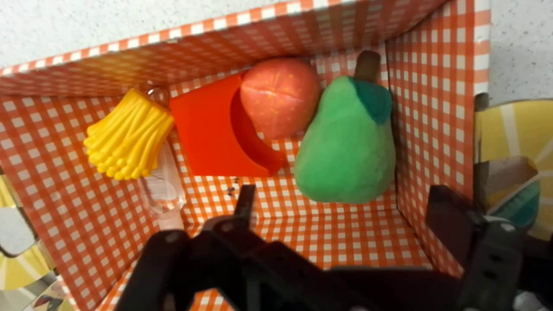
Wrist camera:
Q1. Which sits in front relative to the camera, the red toy fruit or the box? Answer in a sentence.
A1. Of the red toy fruit and the box, the one in front from the camera's view is the box.

Q2. Give me the longest visible dimension of the green plushy. Use m. Answer in a sentence.
A2. The span of the green plushy along its longest direction is 0.076m.

Q3. Does the green plushy fit in 0.03m of space side to side?
A3. no

Q4. How wide is the red toy fruit where the fingers would close on it? Use m. Answer in a sentence.
A4. Width-wise, the red toy fruit comes in at 0.050m.

